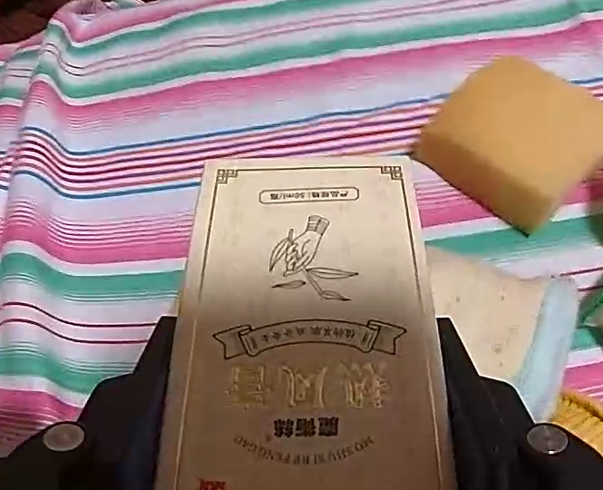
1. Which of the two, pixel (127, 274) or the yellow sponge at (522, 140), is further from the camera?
pixel (127, 274)
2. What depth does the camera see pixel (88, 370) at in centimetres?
22.3 cm
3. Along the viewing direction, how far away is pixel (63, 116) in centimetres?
30.4 cm
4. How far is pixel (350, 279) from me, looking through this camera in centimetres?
11.1 cm
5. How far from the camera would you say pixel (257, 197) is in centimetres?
12.3 cm
